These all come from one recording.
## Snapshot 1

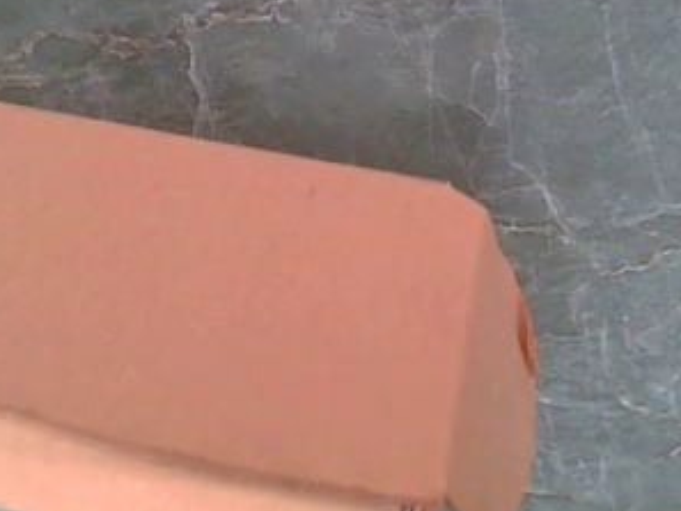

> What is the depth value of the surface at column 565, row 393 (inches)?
8.1 inches.
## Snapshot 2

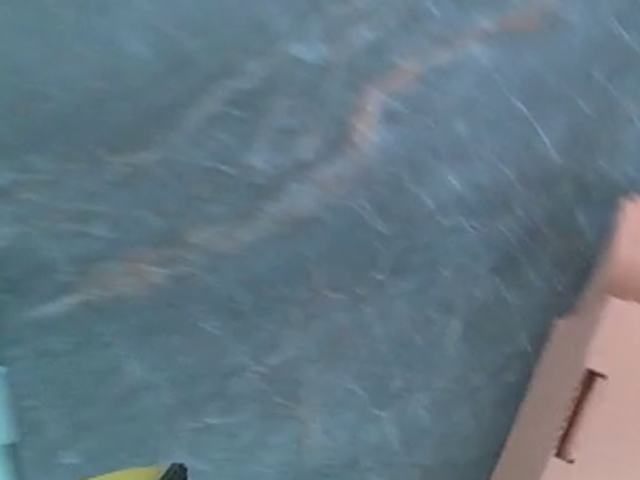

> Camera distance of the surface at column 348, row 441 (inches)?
8.3 inches.
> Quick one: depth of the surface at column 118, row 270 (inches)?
8.8 inches.
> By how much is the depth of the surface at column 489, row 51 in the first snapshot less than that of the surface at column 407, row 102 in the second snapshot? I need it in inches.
1.7 inches.
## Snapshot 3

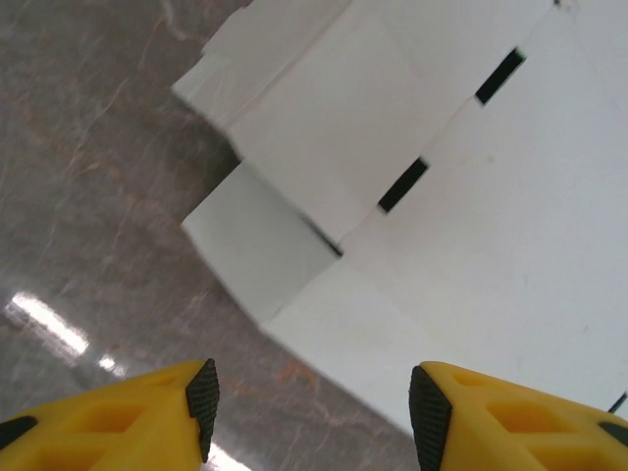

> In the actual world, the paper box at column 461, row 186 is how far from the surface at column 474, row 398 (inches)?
2.8 inches.
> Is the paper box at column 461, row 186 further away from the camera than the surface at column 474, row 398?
Yes.
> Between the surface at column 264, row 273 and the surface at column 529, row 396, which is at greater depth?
The surface at column 264, row 273.
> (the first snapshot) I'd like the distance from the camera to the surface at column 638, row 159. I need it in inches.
7.8 inches.
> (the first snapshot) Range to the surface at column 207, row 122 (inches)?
8.2 inches.
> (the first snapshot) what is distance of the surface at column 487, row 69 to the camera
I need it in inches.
7.8 inches.
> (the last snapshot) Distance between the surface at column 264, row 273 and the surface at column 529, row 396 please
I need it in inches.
3.4 inches.
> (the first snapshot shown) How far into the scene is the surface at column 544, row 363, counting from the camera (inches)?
8.1 inches.
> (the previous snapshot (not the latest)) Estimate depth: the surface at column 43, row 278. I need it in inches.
8.8 inches.
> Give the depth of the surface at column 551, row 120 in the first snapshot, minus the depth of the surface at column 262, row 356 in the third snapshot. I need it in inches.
1.8 inches.
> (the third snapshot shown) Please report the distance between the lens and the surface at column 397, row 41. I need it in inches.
4.2 inches.
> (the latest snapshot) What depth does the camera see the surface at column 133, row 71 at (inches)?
4.9 inches.
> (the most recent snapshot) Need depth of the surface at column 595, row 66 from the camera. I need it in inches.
5.0 inches.
